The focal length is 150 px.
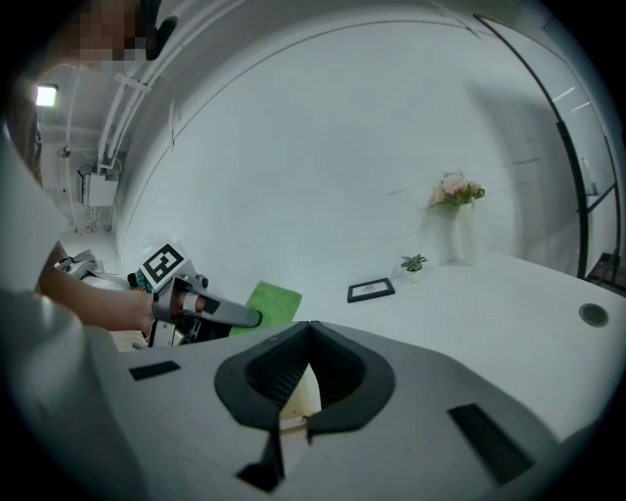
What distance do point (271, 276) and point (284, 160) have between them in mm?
526

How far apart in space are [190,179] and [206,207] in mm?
305

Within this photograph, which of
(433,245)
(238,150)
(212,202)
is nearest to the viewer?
(433,245)

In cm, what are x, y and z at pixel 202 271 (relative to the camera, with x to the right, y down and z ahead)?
(-72.0, 16.0, 84.2)

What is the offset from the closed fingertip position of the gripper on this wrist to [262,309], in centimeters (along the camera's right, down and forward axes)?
(-6.5, 3.8, 9.4)

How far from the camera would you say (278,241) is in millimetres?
639

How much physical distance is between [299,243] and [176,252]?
1.533 feet

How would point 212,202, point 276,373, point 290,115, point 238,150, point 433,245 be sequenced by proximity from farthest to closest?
point 212,202
point 238,150
point 290,115
point 433,245
point 276,373

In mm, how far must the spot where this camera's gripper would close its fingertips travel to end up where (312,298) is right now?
502

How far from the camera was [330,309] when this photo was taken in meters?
0.462

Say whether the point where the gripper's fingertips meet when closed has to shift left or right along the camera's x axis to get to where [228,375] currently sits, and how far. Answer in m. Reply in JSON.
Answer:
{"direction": "left", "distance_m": 0.026}

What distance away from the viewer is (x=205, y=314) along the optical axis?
0.506 ft

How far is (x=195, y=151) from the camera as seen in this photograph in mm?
744

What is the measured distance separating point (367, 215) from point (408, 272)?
24.8 cm

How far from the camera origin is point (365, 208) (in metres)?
0.519

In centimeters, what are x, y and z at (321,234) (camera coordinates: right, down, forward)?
(3.8, -5.2, 58.0)

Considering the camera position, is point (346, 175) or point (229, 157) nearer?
point (346, 175)

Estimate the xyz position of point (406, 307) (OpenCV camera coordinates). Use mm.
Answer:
(246, 157, 330)

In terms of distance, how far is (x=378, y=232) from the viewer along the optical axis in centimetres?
51.8

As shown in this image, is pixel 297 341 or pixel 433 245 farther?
pixel 433 245

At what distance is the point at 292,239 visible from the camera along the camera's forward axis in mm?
617

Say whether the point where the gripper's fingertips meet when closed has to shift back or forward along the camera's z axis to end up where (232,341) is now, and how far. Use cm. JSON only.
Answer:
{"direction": "back", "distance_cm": 3.9}

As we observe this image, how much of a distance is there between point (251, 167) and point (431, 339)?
866 mm

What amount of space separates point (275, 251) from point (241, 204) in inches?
11.78

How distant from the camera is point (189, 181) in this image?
2.581 feet

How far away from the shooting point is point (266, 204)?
631 millimetres

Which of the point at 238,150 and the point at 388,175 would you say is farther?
the point at 238,150
